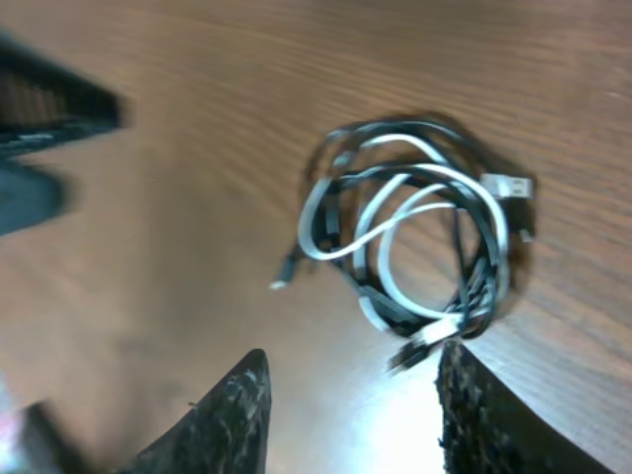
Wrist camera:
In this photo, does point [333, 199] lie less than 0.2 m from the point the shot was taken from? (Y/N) N
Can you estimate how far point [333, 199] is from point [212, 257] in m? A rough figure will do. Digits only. 0.15
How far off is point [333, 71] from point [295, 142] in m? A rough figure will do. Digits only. 0.06
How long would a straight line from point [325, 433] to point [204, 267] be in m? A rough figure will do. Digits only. 0.18
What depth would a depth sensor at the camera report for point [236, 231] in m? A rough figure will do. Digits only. 0.38
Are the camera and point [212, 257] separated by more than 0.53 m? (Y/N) N
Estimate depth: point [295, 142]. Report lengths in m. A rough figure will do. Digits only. 0.34
